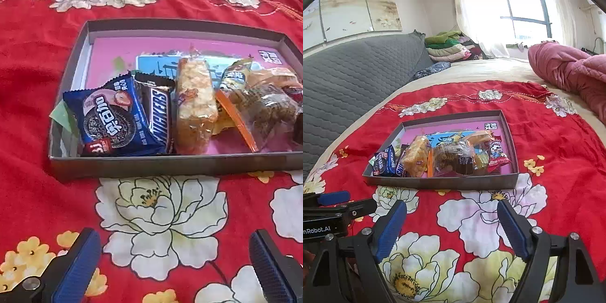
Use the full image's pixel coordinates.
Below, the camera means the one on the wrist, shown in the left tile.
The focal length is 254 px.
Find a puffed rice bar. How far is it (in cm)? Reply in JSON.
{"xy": [195, 108], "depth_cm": 19.3}
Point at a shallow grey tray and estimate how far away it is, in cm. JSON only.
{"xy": [203, 166], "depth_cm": 20.1}
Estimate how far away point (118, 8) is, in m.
0.355
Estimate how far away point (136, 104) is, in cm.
18.9
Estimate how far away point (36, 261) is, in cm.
15.0
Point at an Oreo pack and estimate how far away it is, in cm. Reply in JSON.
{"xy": [111, 121], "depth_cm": 18.7}
